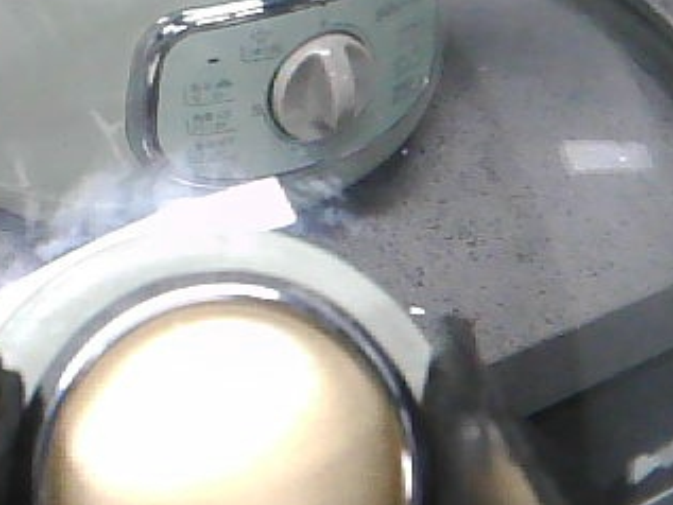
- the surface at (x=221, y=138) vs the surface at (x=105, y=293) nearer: the surface at (x=105, y=293)
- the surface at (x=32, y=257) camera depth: 15.8 in
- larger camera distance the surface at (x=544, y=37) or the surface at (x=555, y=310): the surface at (x=544, y=37)
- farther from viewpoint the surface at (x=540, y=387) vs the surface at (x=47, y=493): the surface at (x=540, y=387)
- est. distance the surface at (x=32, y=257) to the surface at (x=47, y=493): 12.2 in
